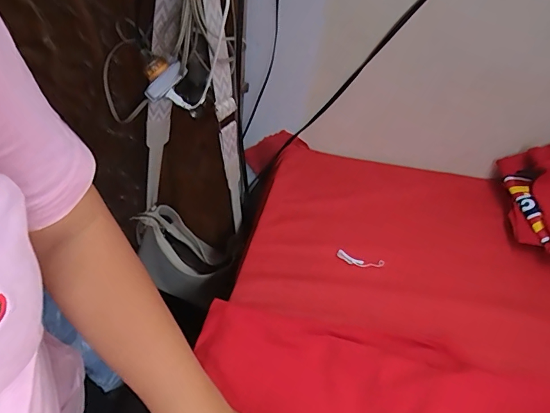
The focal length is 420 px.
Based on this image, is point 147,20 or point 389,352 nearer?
point 389,352

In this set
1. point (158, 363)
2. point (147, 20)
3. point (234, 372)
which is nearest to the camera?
point (158, 363)

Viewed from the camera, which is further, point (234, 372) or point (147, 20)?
point (147, 20)

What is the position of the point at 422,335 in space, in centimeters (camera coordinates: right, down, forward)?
(18.9, 16.5, 53.7)

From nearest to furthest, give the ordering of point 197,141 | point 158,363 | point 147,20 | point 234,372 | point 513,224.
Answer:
point 158,363, point 234,372, point 147,20, point 513,224, point 197,141

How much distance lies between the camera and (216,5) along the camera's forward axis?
0.566 meters

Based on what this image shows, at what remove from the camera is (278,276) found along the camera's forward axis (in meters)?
0.615

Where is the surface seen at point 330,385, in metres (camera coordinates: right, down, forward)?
(0.064, 0.205, 0.480)

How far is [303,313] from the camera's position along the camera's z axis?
563mm

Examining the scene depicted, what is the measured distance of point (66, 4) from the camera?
2.113 feet

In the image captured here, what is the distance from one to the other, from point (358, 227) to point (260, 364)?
299mm

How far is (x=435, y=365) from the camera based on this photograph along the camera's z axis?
19.60 inches

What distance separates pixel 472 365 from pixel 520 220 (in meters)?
0.299

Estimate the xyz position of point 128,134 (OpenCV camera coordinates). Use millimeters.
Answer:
(-278, -136, 796)

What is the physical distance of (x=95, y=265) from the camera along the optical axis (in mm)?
366

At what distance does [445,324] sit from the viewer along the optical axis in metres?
0.553

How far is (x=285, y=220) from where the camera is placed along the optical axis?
2.347 ft

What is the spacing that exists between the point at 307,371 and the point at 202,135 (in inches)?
18.14

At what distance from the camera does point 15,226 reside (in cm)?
24.6

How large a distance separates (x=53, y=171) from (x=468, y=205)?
2.165 feet

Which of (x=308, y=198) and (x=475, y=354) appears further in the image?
(x=308, y=198)

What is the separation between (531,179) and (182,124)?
2.031 feet

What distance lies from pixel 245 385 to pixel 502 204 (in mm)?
543
